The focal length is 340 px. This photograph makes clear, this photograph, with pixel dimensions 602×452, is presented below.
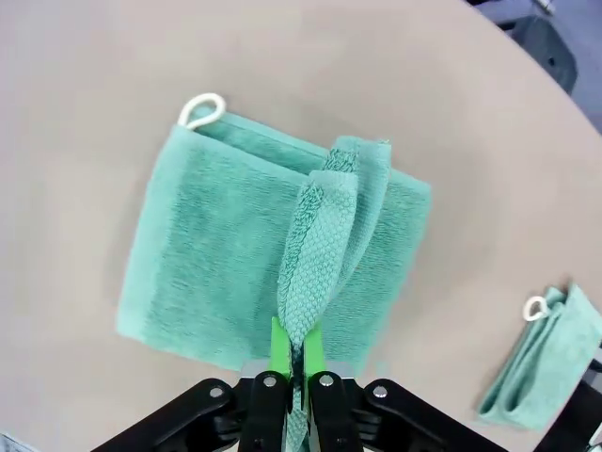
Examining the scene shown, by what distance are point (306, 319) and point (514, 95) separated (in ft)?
0.917

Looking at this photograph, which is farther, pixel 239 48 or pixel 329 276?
pixel 239 48

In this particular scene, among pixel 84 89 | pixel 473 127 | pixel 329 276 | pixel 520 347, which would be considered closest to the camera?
pixel 329 276

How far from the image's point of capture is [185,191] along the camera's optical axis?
0.220 metres

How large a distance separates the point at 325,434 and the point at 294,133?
19.4 cm

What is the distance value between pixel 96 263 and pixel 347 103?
8.64 inches

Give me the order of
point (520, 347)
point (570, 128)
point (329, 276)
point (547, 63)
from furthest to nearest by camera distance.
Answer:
point (547, 63) > point (520, 347) > point (570, 128) > point (329, 276)

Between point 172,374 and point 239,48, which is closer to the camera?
point 239,48

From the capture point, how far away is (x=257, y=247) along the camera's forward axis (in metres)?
0.239

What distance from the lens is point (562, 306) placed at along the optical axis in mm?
301

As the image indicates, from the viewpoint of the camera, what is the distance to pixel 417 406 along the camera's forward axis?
0.087 metres

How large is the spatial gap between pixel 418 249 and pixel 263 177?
0.135 meters

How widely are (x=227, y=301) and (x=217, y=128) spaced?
0.406 feet

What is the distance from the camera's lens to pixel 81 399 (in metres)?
0.244

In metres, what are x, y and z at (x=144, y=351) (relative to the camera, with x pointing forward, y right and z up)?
(0.244, -0.128, -0.095)

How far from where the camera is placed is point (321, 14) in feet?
0.695

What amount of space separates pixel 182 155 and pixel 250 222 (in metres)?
0.066

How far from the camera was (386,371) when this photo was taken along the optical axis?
287 millimetres

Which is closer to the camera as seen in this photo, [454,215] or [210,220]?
[210,220]

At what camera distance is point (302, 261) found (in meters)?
0.133

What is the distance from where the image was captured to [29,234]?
20.7 centimetres

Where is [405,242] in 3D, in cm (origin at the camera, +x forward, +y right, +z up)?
(26.0, 8.2, -0.7)

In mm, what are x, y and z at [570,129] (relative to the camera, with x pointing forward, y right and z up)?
(272, 289, 112)
